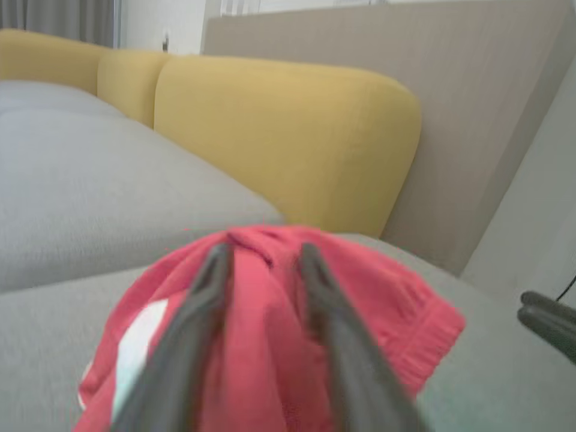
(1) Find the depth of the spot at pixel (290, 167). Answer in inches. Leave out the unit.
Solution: 28.8
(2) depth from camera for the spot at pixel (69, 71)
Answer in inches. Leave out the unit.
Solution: 78.9
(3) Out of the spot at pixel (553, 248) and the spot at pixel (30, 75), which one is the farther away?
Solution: spot at pixel (30, 75)
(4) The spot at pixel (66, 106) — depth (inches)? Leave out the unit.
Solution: 47.2
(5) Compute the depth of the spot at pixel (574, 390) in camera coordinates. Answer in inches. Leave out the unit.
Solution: 12.8
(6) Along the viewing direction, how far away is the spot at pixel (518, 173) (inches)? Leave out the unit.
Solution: 33.6
